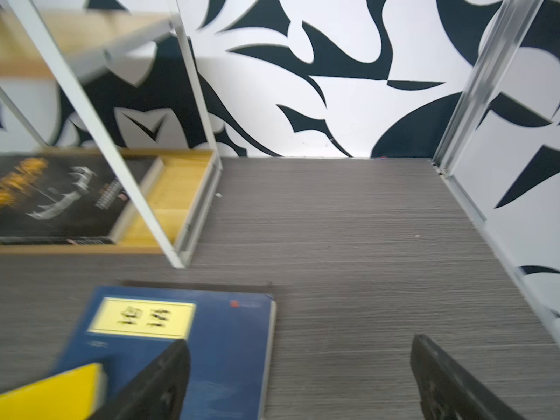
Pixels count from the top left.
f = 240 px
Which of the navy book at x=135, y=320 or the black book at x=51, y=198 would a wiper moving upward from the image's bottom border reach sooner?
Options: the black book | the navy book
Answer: the navy book
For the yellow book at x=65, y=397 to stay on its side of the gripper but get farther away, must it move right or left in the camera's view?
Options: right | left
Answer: left
